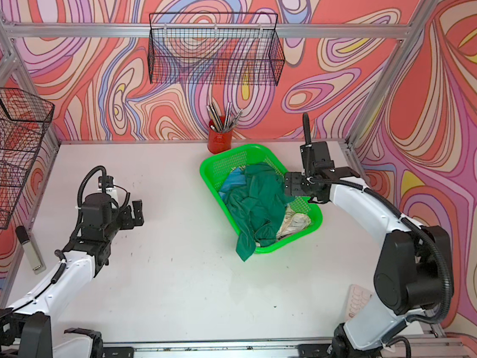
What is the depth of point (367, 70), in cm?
105.5
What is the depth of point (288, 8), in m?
0.915
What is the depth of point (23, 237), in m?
0.921
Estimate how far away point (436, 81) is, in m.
0.852
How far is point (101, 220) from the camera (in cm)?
67.7
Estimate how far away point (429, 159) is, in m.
0.869
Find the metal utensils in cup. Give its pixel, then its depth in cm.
(222, 124), 118.1 cm
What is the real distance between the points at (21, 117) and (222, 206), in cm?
71.7
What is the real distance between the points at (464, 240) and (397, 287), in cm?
44.9
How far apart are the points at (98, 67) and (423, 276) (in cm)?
102.0
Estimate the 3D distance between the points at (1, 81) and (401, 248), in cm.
101.1
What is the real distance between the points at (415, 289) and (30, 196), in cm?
110.4
